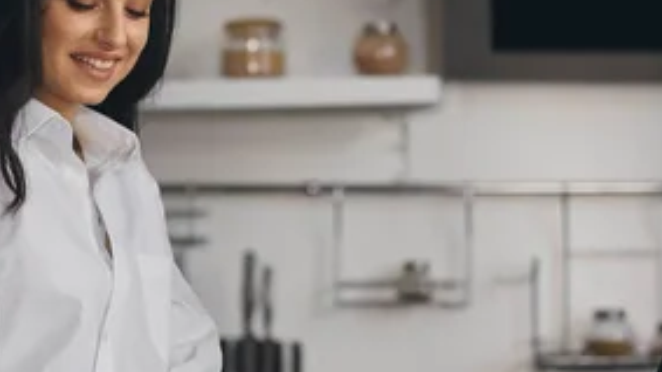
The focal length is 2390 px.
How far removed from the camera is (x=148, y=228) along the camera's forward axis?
2.61m

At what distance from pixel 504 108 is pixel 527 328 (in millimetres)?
416

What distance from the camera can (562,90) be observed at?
4480 millimetres

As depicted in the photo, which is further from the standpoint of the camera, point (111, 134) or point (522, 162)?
point (522, 162)

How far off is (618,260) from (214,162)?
783mm

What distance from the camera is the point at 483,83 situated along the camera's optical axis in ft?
14.6

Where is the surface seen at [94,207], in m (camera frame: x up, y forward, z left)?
(-0.02, 2.55, 0.25)

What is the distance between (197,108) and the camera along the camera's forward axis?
4255mm

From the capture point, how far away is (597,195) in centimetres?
448

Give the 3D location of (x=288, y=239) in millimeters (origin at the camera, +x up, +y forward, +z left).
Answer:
(-101, 4493, 79)

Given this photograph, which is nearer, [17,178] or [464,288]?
[17,178]

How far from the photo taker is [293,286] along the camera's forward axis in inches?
177

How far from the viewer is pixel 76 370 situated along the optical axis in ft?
8.02

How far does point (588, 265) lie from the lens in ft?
14.8

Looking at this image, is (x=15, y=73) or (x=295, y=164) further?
(x=295, y=164)

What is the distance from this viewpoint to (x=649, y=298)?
449 cm

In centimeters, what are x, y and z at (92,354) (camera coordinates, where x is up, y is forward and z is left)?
(-17, 246, 24)

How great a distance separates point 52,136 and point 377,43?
5.98 ft

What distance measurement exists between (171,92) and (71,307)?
5.97ft

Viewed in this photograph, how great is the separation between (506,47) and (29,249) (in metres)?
2.06

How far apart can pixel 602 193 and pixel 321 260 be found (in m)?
0.54
